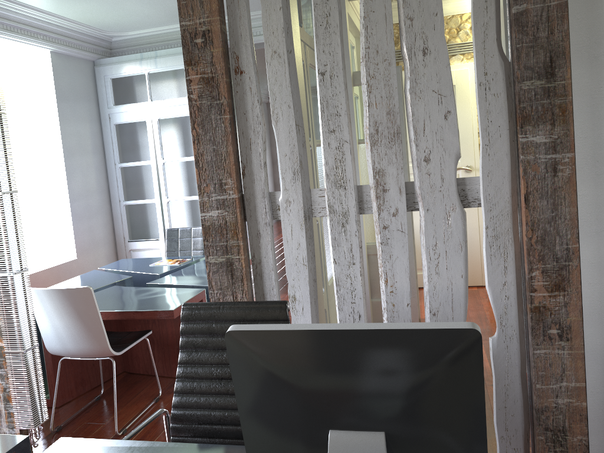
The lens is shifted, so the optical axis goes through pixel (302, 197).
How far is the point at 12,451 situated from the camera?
1594 mm

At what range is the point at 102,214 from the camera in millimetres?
5826

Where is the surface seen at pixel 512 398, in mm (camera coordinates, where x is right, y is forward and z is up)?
(821, 2039, -785)

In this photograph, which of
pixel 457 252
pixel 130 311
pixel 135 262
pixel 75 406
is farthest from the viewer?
pixel 135 262

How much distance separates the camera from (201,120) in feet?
7.12

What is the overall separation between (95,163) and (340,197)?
4.40 m

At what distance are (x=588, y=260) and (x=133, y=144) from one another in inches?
211

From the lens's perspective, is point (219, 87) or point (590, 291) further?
point (219, 87)

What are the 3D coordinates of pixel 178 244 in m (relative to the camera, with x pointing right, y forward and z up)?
(-1.22, 5.18, -0.47)

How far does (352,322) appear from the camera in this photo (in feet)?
7.07

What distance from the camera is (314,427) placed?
1.01 m

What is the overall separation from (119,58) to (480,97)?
15.8ft

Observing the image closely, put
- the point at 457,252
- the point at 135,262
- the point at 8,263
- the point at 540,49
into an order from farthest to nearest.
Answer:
1. the point at 135,262
2. the point at 8,263
3. the point at 457,252
4. the point at 540,49

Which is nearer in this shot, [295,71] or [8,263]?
[295,71]

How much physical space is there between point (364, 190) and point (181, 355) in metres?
0.95

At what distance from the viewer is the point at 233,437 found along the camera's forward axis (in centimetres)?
185

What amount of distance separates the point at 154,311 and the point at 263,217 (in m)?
1.44

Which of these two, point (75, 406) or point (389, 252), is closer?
point (389, 252)

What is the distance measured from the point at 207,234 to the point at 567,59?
1.53 metres

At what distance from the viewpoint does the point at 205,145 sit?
85.8 inches

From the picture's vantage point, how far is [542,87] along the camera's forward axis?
186 cm

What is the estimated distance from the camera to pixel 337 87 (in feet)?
6.79

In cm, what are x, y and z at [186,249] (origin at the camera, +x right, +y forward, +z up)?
(-114, 515, -52)
